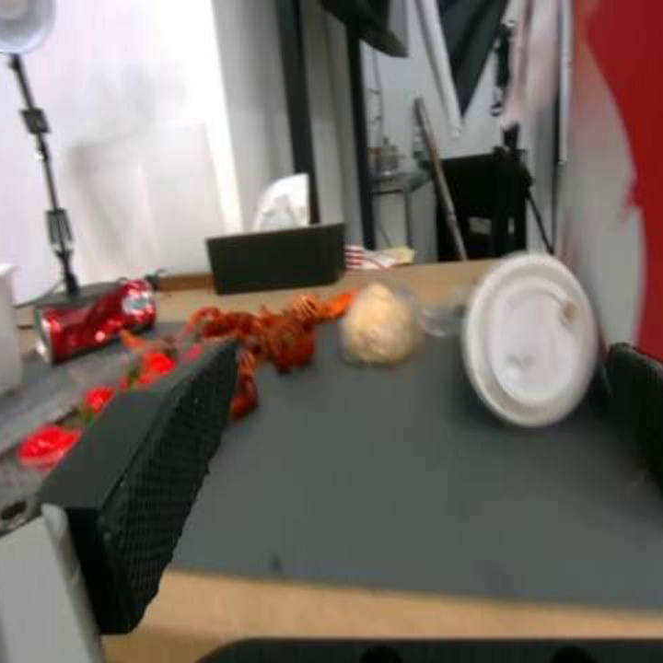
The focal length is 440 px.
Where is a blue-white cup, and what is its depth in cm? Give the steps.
Pixel: (529, 336)
Edge pixels: (461, 343), (598, 336)
Size in the image = sqrt((598 - 461)**2 + (343 - 336)**2) = 137 px
Actual size ~ 9.0 cm
Distance from the camera = focal length * actual size / size in the image = 440 * 9.0 / 137 = 28.9 cm
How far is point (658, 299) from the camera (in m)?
0.228
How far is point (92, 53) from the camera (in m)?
0.850
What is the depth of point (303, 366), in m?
0.454
